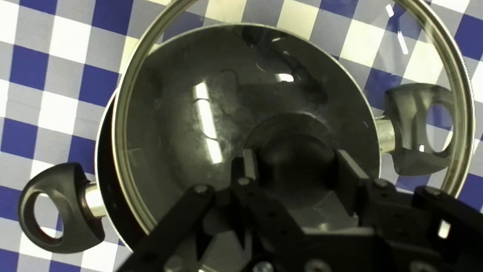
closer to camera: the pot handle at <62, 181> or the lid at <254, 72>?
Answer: lid
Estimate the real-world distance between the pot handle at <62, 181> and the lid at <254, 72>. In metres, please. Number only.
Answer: 0.185
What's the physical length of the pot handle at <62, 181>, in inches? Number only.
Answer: 3.0
